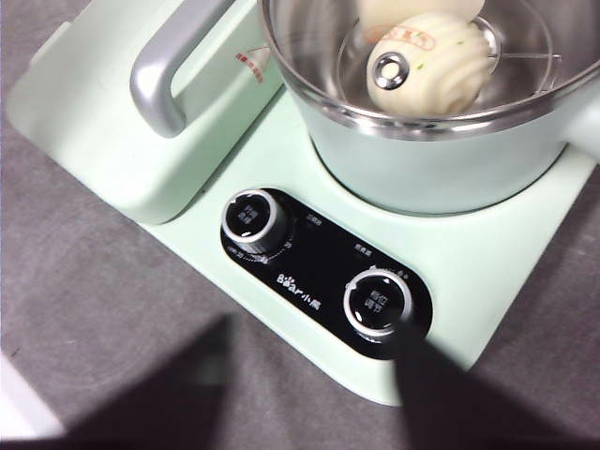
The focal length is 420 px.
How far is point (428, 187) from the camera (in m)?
0.20
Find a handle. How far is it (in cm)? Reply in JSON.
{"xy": [173, 42], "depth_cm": 22.1}
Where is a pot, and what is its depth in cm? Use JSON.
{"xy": [451, 164], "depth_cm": 17.6}
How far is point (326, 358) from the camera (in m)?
0.22
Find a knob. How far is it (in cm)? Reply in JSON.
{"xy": [255, 220], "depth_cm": 23.1}
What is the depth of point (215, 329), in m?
0.30
